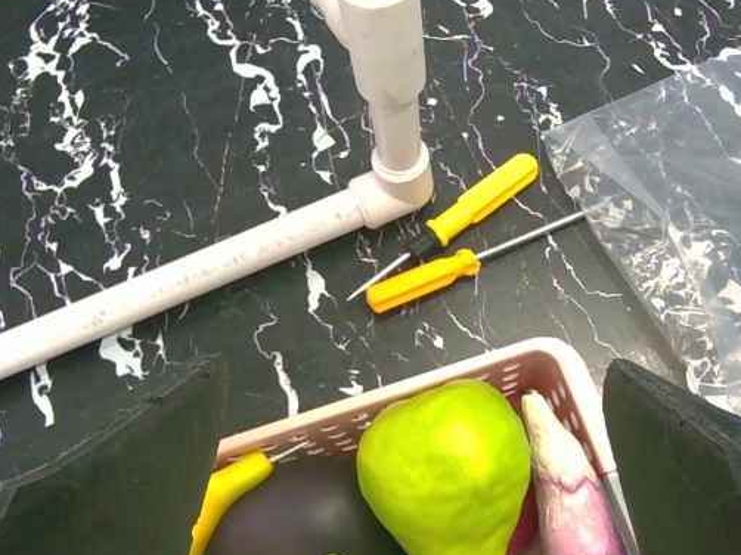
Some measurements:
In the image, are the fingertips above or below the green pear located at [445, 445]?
above

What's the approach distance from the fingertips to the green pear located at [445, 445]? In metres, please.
0.031

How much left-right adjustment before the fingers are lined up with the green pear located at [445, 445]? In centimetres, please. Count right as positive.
1.1

